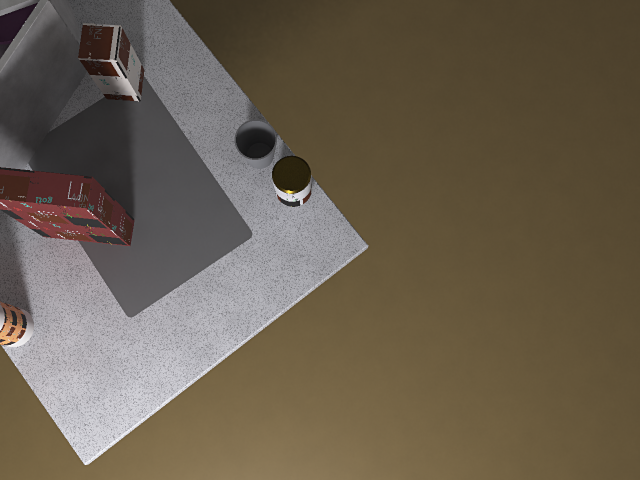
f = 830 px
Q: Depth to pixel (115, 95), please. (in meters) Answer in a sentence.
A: In this image, the depth of pixel (115, 95) is roughly 1.68 meters.
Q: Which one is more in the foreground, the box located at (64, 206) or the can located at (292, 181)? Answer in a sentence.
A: Comparing how far the box located at (64, 206) and the can located at (292, 181) are from the camera, the nearer is the box.
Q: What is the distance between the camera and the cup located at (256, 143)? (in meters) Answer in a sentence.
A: The cup located at (256, 143) has a depth from the camera of 1.67 meters.
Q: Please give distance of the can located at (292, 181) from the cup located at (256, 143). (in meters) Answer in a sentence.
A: Between the can located at (292, 181) and the cup located at (256, 143), the distance is 0.17 meters.
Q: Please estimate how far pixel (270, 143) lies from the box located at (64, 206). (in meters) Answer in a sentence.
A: In the real scene, pixel (270, 143) and the box located at (64, 206) are separated by 0.46 meters, point to point.
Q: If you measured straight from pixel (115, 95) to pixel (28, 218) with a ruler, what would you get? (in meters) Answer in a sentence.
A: The real-world distance between pixel (115, 95) and pixel (28, 218) is approximately 0.34 meters.
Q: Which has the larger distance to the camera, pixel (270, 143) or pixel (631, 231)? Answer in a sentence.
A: From the camera's viewpoint, the farther of pixel (270, 143) and pixel (631, 231) is pixel (631, 231).
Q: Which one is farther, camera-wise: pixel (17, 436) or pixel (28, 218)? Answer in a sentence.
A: Of pixel (17, 436) and pixel (28, 218), the more remote from the camera is pixel (17, 436).
